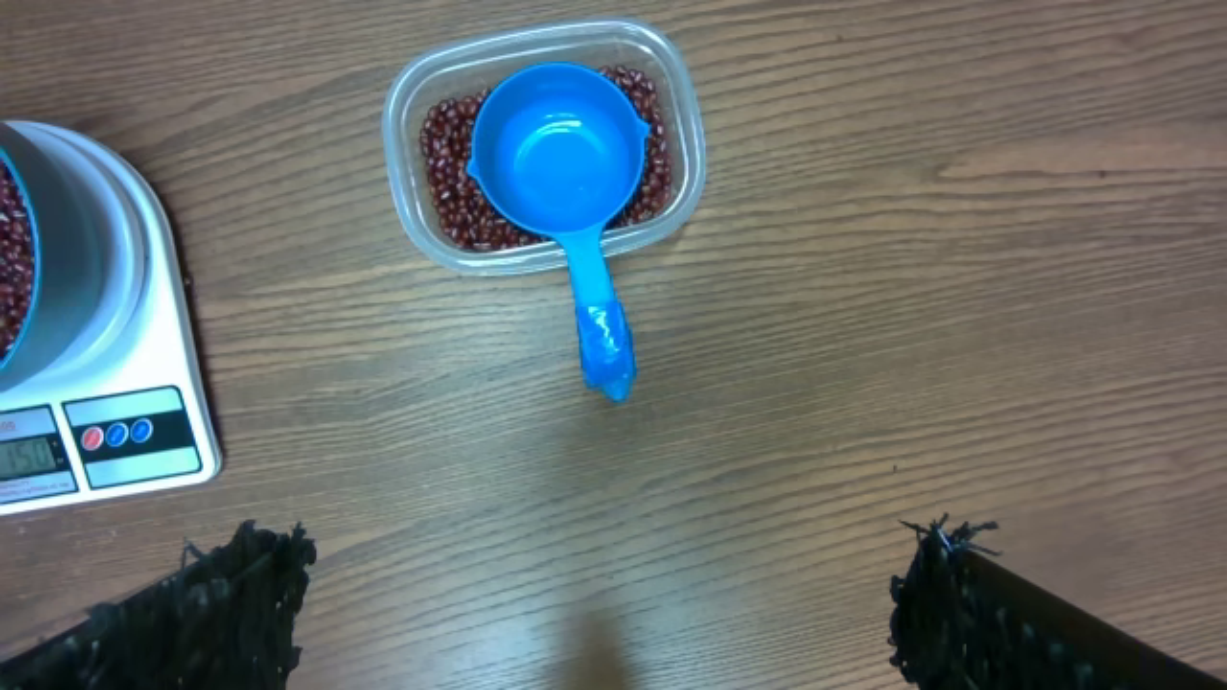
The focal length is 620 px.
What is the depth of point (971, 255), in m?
0.400
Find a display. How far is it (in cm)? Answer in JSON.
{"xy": [35, 462], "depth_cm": 36.4}
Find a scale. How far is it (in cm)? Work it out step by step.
Location: (108, 437)
Opposite edges: (110, 150), (110, 497)
Size in the image = 497 - 150 = 347 px
Real size ≈ 20.5 cm
Depth = focal length × real size / size in the image = 620 × 20.5 / 347 = 36.6 cm
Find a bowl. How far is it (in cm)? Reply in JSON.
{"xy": [463, 68], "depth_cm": 31.8}
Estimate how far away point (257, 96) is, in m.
0.375
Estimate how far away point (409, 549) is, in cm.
39.6
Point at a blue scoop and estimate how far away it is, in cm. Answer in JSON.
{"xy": [560, 131], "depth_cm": 35.2}
